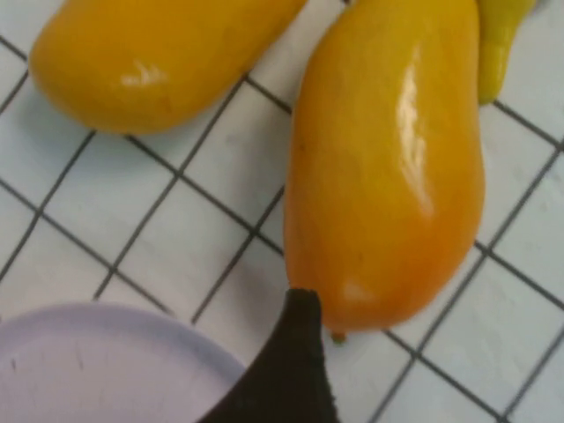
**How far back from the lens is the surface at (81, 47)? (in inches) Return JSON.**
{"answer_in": 7.5}

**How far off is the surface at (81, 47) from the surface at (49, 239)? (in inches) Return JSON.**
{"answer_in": 3.6}

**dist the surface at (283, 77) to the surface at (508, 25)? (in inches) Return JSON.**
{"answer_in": 3.5}

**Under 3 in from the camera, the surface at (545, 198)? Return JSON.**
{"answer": false}

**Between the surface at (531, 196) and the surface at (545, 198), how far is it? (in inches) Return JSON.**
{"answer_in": 0.2}

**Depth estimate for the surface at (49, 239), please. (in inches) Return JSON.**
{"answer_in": 9.4}

